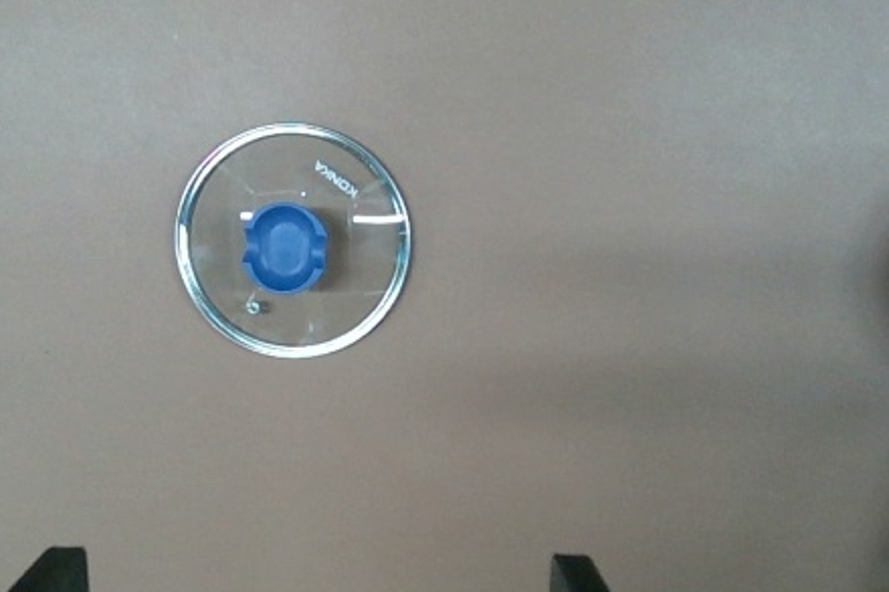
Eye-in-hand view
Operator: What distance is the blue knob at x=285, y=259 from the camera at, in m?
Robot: 0.528 meters
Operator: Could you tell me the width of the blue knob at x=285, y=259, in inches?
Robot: 2.1 inches
